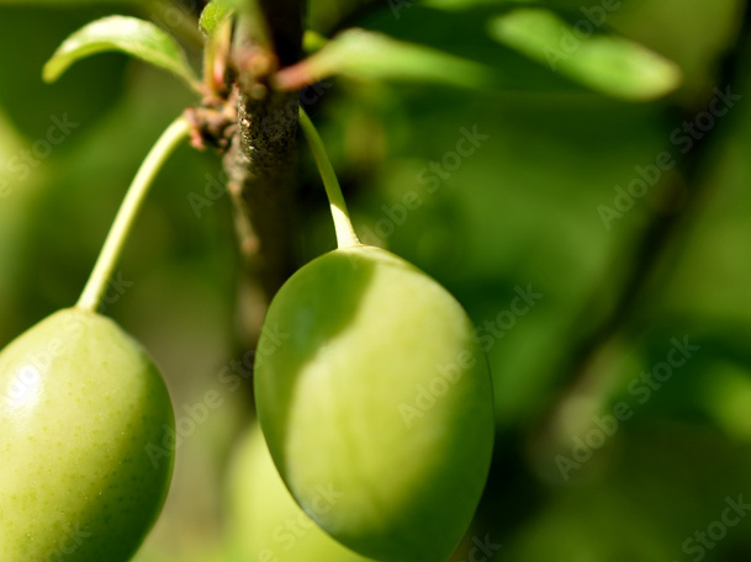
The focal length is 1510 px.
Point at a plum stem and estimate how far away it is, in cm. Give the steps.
Location: (131, 212)
Opposite edges: (82, 308), (183, 114)
Size in the image = sqrt((183 - 82)^2 + (308 - 114)^2) = 219 px
Actual size: about 2.0 cm
Depth = focal length * actual size / size in the image = 1510 * 2.0 / 219 = 13.8 cm
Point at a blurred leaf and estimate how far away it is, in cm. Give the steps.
Location: (386, 62)
Opposite edges: (292, 67), (487, 69)
Size in the image = sqrt((487 - 292)^2 + (69 - 67)^2) = 195 px
Actual size: about 1.4 cm
Depth = focal length * actual size / size in the image = 1510 * 1.4 / 195 = 10.8 cm
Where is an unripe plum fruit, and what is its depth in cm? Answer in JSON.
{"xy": [377, 404], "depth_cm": 11.8}
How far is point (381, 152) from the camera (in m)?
0.178
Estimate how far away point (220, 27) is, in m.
0.117
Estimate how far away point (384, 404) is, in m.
0.118
